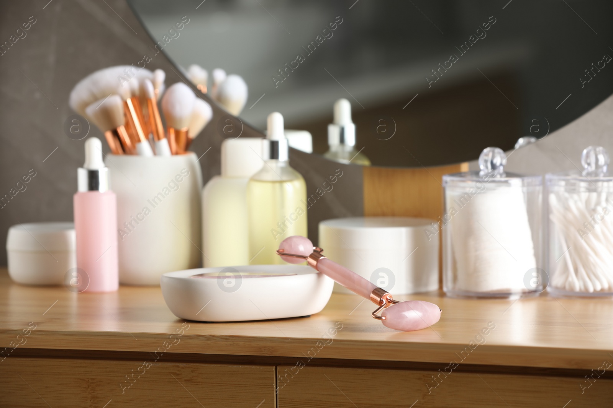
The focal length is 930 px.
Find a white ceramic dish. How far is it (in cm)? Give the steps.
Position in the image: (246, 293)
Endpoints: (162, 294), (331, 290)
Size in the image = √((331 - 162)² + (294 - 290)²) = 169 px
Real size ≈ 12.6 cm
Depth = focal length × real size / size in the image = 930 × 12.6 / 169 = 69.3 cm
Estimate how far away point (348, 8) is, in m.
0.864
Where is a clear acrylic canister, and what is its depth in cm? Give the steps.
Position in the image: (492, 232)
Endpoints: (491, 147), (492, 296)
Size in the image = √((492 - 491)² + (296 - 147)²) = 149 px
Real size ≈ 12.3 cm
Depth = focal length × real size / size in the image = 930 × 12.3 / 149 = 76.8 cm
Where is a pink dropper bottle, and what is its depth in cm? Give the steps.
Position in the image: (96, 223)
Endpoints: (91, 137), (100, 290)
Size in the image = √((100 - 91)² + (290 - 137)²) = 153 px
Real size ≈ 13.5 cm
Depth = focal length × real size / size in the image = 930 × 13.5 / 153 = 82.1 cm
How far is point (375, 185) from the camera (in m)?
0.880
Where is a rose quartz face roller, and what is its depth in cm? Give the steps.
Position in the image: (362, 288)
Endpoints: (281, 243), (431, 325)
Size in the image = √((431 - 281)² + (325 - 243)²) = 171 px
Real size ≈ 12.7 cm
Depth = focal length × real size / size in the image = 930 × 12.7 / 171 = 69.1 cm
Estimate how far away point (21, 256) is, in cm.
84.7
